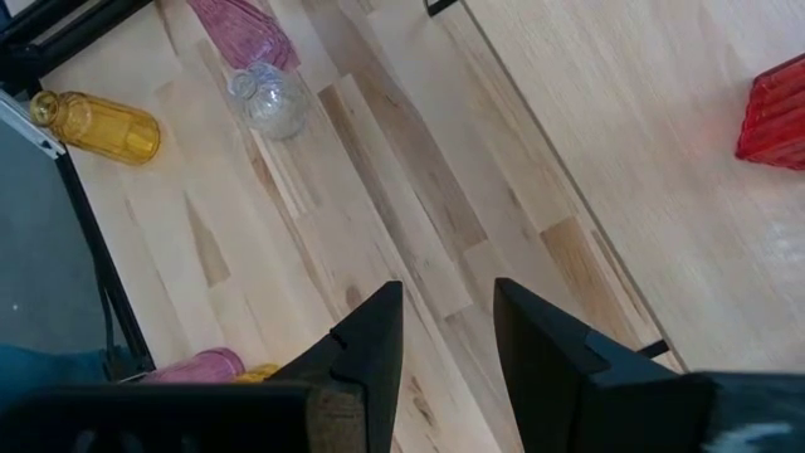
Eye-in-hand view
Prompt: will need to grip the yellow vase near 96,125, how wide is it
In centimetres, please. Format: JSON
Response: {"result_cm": 5.7}

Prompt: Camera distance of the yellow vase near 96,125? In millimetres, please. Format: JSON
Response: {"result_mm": 415}

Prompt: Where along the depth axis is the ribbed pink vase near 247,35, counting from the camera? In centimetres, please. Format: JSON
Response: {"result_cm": 41.8}

